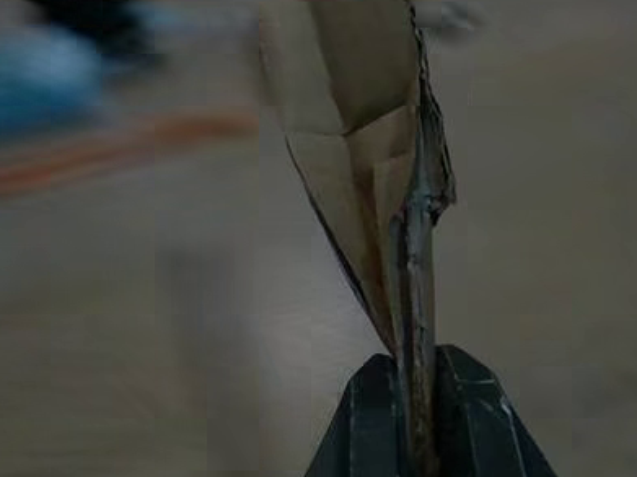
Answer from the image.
extra depth of pixel 23,54 over pixel 344,113 = 0.21 metres
real distance the folded cardboard scrap seen at 372,142 to pixel 98,158 = 0.21 metres
the folded cardboard scrap seen at 372,142 distance from lens = 0.12 metres
3D dist pixel 443,394 to pixel 79,48 = 0.33 metres
pixel 344,113 / pixel 513,419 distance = 0.07 metres
pixel 80,88 camera depth = 0.34 metres
